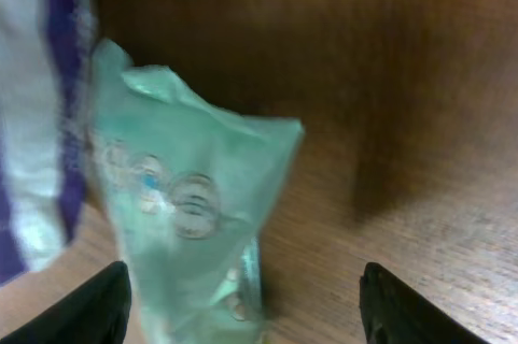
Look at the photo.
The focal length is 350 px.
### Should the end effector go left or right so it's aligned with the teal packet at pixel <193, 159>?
Pretty sure it's left.

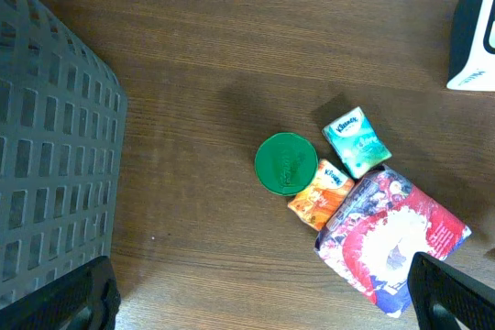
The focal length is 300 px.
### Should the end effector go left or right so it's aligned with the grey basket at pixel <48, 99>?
Pretty sure it's left.

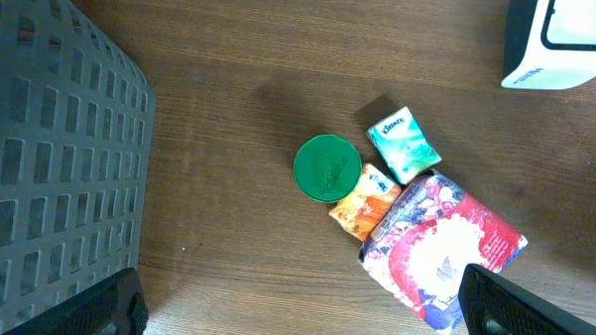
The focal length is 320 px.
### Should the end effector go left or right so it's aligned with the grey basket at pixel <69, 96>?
Pretty sure it's left.

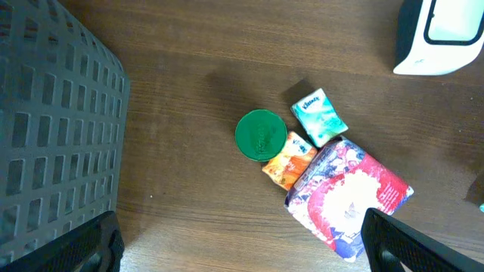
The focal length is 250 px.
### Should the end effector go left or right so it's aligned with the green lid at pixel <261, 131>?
Pretty sure it's right.

